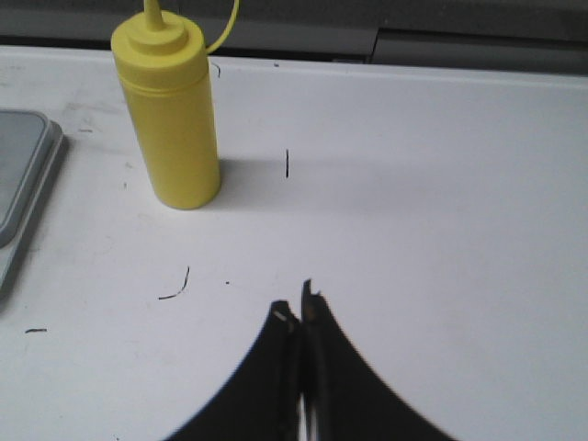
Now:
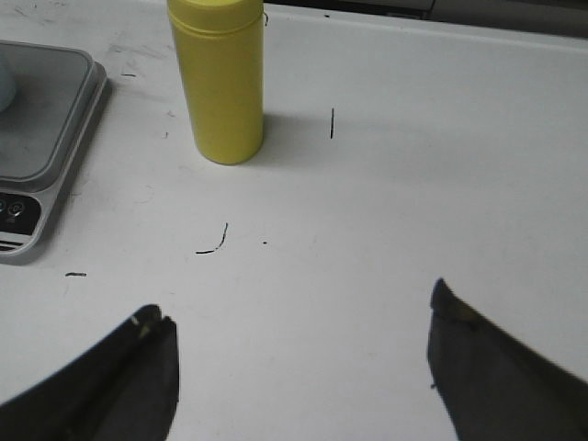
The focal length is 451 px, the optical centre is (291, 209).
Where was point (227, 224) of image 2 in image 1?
[189, 268]
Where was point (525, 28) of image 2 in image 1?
[458, 67]
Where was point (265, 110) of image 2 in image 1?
[220, 156]
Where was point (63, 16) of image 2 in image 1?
[19, 78]
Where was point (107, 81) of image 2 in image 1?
[63, 138]
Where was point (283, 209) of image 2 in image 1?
[243, 250]
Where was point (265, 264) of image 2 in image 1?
[228, 304]
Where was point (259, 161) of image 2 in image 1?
[218, 204]
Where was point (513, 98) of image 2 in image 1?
[451, 131]
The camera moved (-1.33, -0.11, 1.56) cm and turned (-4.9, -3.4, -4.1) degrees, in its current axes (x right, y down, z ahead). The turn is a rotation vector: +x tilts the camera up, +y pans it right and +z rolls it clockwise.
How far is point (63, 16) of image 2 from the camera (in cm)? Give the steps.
Same point in image 1: (19, 78)
Lens distortion: small
Without the rotation = (19, 78) rotated by (4.9, 3.4, 4.1) degrees = (58, 22)
Disparity in y = 22 - 16 = 6 px, too small to triangulate
Estimated depth ≈ 49.3 cm
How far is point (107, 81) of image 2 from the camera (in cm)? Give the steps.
Same point in image 1: (63, 138)
Lens distortion: small
Without the rotation = (63, 138) rotated by (4.9, 3.4, 4.1) degrees = (99, 85)
Disparity in x = 99 - 107 = -8 px, too small to triangulate
Estimated depth ≈ 45.1 cm
